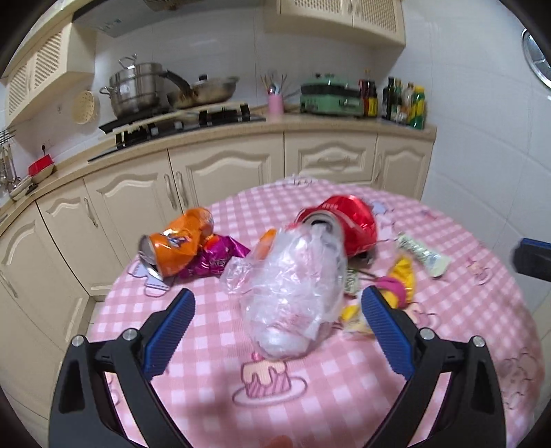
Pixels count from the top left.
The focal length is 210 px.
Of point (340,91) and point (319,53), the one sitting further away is point (319,53).
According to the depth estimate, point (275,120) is 718 mm from the camera.
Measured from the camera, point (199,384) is 124 mm away.
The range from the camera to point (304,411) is 108 mm.
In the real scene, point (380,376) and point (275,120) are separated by 798 mm, point to point.
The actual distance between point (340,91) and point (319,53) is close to 541 mm.
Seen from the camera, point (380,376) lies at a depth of 123 mm.
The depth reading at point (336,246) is 177 mm.
